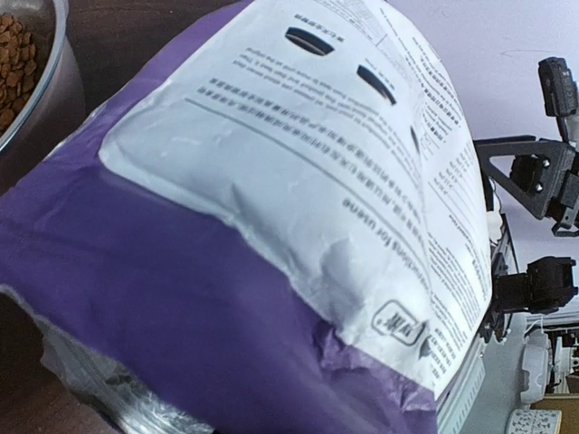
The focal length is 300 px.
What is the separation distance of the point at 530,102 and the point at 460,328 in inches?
22.02

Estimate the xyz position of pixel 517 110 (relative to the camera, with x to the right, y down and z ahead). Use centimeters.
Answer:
(44.2, -23.2, 47.2)

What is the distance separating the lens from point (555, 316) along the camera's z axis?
55.0cm

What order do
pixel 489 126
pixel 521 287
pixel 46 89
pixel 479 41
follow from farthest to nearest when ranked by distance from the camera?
pixel 489 126 > pixel 479 41 > pixel 521 287 > pixel 46 89

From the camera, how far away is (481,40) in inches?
17.94

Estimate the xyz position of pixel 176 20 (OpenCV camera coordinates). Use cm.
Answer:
(-10.1, -17.2, 20.1)

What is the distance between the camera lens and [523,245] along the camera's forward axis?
59.5 centimetres

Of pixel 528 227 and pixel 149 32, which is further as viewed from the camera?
pixel 528 227

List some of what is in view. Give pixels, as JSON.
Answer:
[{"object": "bag", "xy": [272, 208]}]

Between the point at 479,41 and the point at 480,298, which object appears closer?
the point at 480,298

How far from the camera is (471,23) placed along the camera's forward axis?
45.1 centimetres

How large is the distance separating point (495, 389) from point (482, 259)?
45.3cm

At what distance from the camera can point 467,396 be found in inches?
13.93

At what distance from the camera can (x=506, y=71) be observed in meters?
0.454

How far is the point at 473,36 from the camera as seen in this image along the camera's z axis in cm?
46.3

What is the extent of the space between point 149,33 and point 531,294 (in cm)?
58.9

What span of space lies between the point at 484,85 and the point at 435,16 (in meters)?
0.178

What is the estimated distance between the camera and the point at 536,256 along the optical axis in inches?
22.87
